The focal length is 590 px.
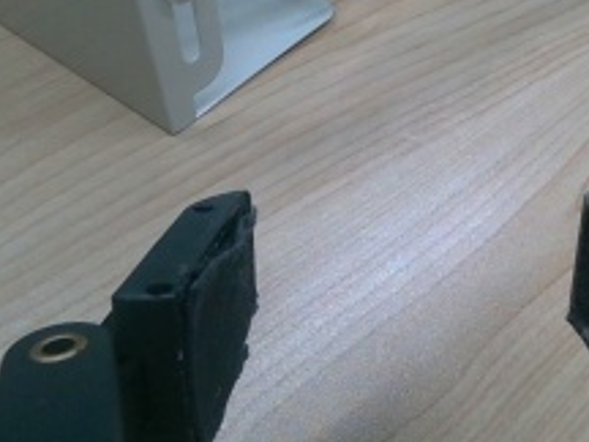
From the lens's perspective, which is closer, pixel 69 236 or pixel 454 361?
pixel 454 361

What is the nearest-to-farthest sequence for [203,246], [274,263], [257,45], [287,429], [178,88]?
[203,246]
[287,429]
[274,263]
[178,88]
[257,45]

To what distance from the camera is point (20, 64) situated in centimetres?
21.2

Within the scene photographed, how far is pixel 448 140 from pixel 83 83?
0.402 ft

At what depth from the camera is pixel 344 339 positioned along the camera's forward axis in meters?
0.14

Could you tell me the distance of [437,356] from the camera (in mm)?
138

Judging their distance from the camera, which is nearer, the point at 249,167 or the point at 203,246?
the point at 203,246

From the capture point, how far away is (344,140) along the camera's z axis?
0.18 metres

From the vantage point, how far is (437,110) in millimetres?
192

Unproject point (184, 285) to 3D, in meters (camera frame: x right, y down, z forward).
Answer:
(-0.013, 0.007, 0.070)

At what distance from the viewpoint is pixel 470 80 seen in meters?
0.20

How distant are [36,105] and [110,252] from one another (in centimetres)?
6.9

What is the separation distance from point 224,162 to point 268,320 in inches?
2.19

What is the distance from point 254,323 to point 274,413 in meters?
0.02

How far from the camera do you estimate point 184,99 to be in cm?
18.1

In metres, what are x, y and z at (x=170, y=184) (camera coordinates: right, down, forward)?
(-0.035, -0.011, 0.175)

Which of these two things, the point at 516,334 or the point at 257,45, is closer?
the point at 516,334

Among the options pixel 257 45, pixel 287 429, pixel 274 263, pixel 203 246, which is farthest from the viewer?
pixel 257 45

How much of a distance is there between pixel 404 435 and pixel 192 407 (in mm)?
70

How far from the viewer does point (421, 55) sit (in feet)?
0.69

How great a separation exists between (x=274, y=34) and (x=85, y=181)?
8.8 centimetres

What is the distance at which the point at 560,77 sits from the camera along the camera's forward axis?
7.93 inches

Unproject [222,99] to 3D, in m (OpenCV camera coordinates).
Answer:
(-0.023, -0.040, 0.198)
